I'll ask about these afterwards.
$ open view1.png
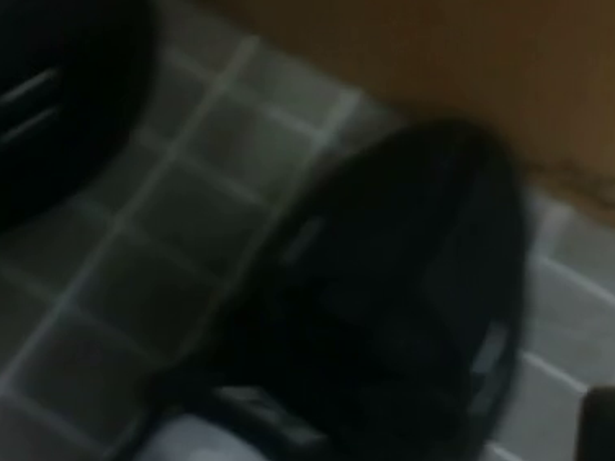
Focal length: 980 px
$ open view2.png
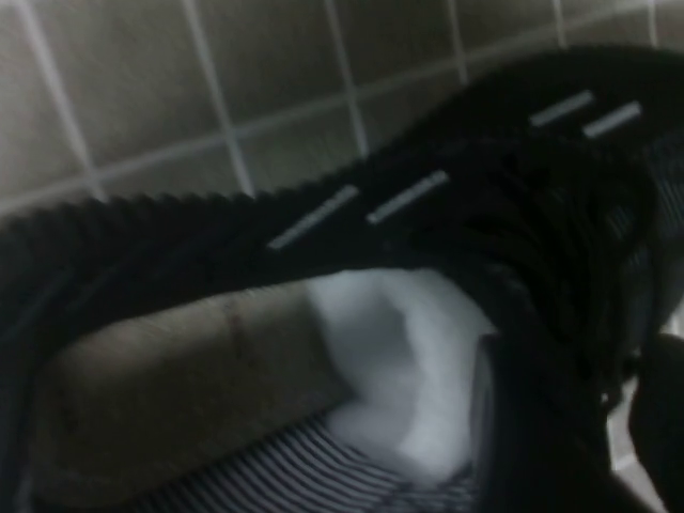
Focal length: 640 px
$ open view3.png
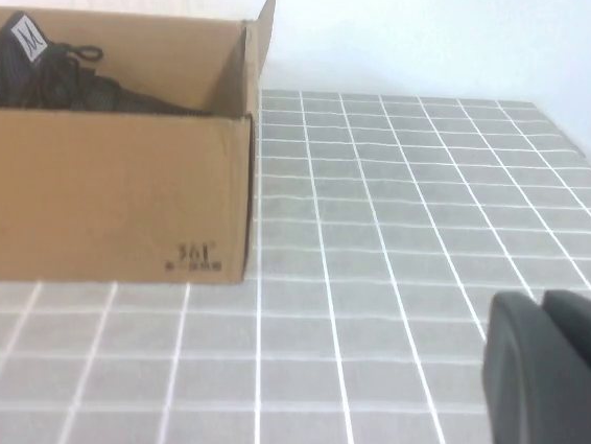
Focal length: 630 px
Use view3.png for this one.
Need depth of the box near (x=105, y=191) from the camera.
It's 38cm away.
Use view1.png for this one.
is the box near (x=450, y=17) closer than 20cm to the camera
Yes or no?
No
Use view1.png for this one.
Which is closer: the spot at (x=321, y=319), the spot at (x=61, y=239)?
The spot at (x=321, y=319) is closest.
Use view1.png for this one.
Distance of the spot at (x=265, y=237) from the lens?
Estimated at 37cm.
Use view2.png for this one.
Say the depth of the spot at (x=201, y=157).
I'd estimate 18cm.
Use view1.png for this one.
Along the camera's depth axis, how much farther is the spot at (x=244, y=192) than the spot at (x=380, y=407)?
Approximately 10cm.
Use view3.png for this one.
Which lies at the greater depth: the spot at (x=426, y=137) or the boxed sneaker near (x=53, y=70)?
Farther: the spot at (x=426, y=137)
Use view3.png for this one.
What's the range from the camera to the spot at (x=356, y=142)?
About 61cm.
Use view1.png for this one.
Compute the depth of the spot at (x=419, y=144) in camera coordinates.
It's 34cm away.
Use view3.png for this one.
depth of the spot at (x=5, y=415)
I'd estimate 31cm.
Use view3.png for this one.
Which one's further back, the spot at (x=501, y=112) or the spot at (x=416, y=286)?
That would be the spot at (x=501, y=112).
